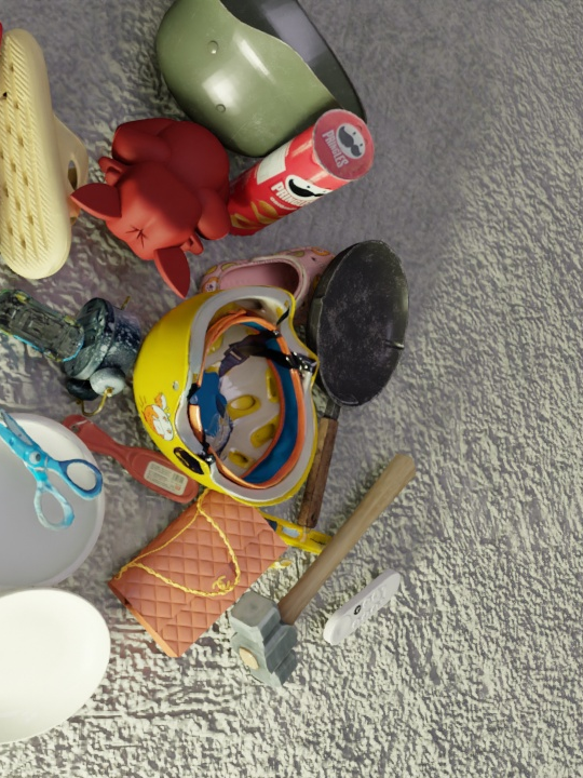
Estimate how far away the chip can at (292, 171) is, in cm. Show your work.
Edge pixels: (227, 207), (369, 131)
Real size across the line of sight ≈ 17.6 cm
Apparent size = √((369 - 227)² + (207 - 131)²) = 161 px
Focal length ≈ 990 px
Depth = focal length × real size / apparent size = 990 × 17.6 / 161 = 108.2 cm
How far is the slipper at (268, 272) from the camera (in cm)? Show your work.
Edge pixels: (200, 280), (306, 306)
Real size across the line of sight ≈ 12.8 cm
Apparent size = √((306 - 200)² + (306 - 280)²) = 109 px
Depth = focal length × real size / apparent size = 990 × 12.8 / 109 = 116.3 cm
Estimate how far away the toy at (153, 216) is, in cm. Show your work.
Edge pixels: (209, 130), (129, 247)
Real size across the line of sight ≈ 15.1 cm
Apparent size = √((209 - 129)² + (247 - 130)²) = 142 px
Depth = focal length × real size / apparent size = 990 × 15.1 / 142 = 105.3 cm
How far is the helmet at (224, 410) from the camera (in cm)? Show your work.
Edge pixels: (246, 286), (247, 505)
Real size across the line of sight ≈ 23.6 cm
Apparent size = √((247 - 246)² + (505 - 286)²) = 219 px
Depth = focal length × real size / apparent size = 990 × 23.6 / 219 = 106.7 cm
